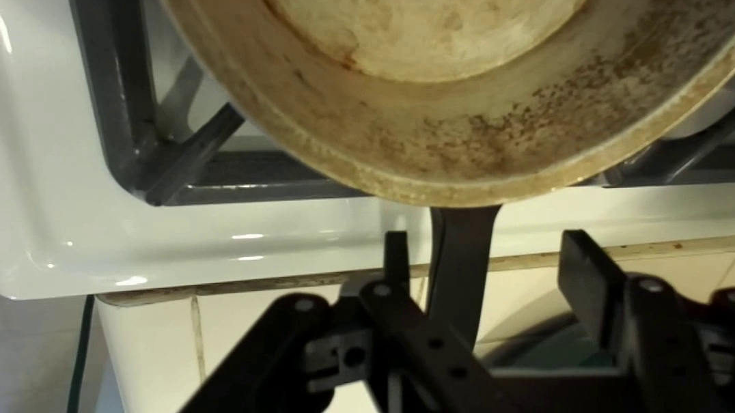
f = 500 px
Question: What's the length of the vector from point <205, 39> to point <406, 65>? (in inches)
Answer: 3.2in

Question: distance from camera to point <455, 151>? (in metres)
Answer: 0.145m

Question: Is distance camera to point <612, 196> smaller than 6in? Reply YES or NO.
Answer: NO

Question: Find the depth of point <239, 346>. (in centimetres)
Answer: 10.4cm

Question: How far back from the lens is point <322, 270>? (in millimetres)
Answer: 240mm

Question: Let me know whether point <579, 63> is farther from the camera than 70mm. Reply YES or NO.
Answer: YES

